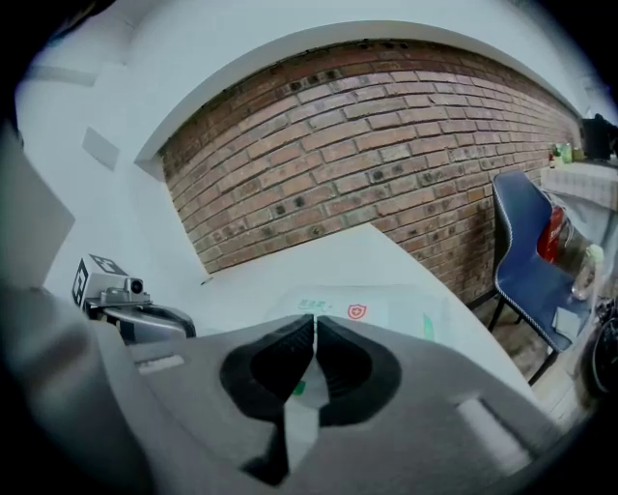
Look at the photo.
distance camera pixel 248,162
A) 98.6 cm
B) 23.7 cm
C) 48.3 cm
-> C)
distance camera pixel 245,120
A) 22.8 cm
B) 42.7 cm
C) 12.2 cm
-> B)
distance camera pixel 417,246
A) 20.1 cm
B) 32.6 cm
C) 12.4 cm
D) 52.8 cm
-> D)
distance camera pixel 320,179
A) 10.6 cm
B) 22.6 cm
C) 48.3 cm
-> C)
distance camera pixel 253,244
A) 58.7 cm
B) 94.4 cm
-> A)
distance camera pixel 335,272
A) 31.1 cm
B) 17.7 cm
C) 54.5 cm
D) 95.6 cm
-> A)
